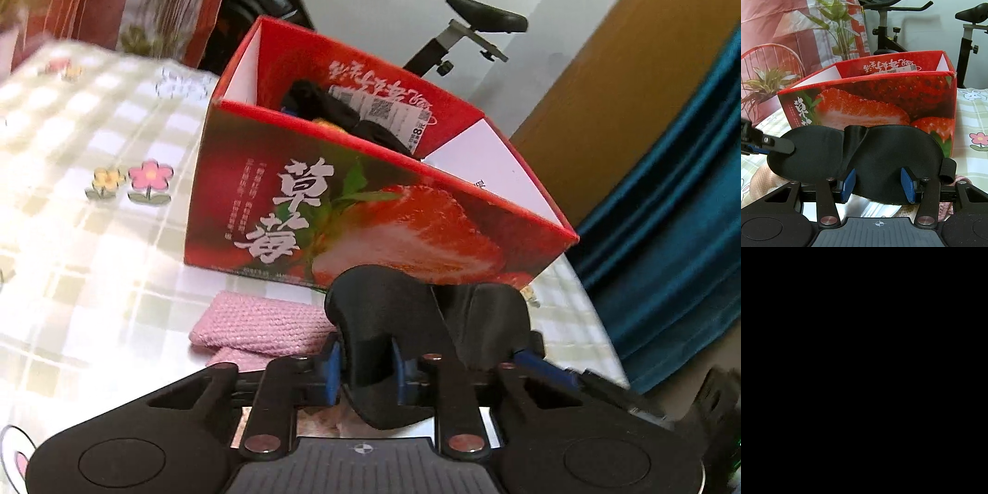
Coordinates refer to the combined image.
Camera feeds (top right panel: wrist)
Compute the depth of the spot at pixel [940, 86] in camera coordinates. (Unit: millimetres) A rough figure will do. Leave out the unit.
172
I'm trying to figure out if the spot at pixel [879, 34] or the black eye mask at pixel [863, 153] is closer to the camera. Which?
black eye mask at pixel [863, 153]
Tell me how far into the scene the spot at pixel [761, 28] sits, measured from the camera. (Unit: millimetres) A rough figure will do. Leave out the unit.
548
